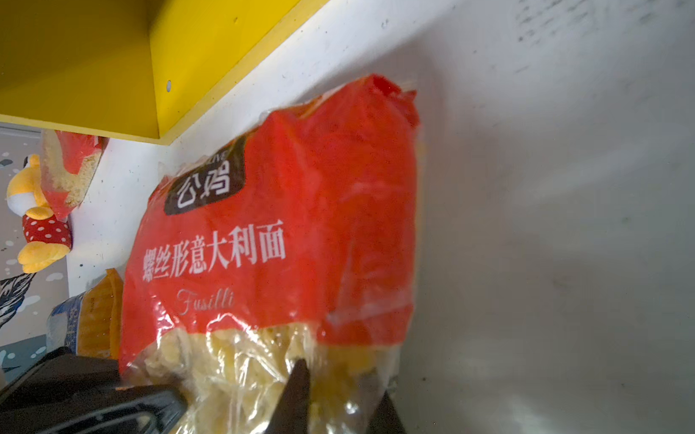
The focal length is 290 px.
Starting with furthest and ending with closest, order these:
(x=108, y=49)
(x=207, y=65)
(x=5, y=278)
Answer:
1. (x=5, y=278)
2. (x=108, y=49)
3. (x=207, y=65)

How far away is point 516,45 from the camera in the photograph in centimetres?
10.2

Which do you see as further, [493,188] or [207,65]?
[207,65]

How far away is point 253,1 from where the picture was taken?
0.172 m

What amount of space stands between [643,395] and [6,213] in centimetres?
97.8

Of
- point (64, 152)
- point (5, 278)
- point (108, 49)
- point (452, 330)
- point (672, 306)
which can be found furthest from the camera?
point (5, 278)

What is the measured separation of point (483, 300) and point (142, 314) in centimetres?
14.7

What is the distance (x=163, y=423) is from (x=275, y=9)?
21.0 centimetres

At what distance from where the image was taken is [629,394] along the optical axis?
0.297 feet

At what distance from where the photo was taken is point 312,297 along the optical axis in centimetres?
8.6

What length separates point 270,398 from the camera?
100mm

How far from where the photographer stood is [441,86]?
117 millimetres

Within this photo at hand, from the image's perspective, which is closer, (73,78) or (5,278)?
(73,78)

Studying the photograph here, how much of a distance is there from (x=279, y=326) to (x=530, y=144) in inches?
4.07

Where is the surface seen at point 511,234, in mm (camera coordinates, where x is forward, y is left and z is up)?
(105, -59, -6)

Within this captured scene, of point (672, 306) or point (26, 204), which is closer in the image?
point (672, 306)

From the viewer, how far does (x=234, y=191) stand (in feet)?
0.364

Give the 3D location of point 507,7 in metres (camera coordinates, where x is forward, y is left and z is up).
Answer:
(0.103, -0.057, 0.070)

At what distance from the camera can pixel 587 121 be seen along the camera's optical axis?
0.092 m

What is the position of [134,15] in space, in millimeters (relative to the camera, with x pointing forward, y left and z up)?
(264, 208, 184)

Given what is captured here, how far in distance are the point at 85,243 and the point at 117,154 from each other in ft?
0.770

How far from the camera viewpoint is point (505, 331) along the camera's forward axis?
109 mm

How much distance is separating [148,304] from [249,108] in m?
0.131
